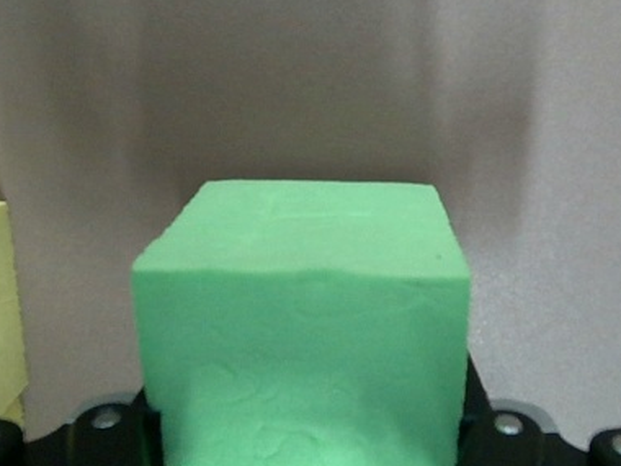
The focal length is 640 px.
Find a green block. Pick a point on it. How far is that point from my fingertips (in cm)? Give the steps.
Where the fingertips would meet: at (323, 383), depth ~ 16.4 cm
Green block: at (301, 304), depth ~ 10.7 cm
Forward = object depth - fingertip depth = 10.7 - 16.4 = -5.7 cm
Right of the fingertips ~ 0.0 cm
Down from the fingertips ~ -3.5 cm
Total distance = sqrt(forward**2 + right**2 + down**2) = sqrt((-5.7)**2 + 0.0**2 + (-3.5)**2) = 6.7 cm
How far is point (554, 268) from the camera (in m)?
0.180
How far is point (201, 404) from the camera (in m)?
0.112
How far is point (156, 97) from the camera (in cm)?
17.2
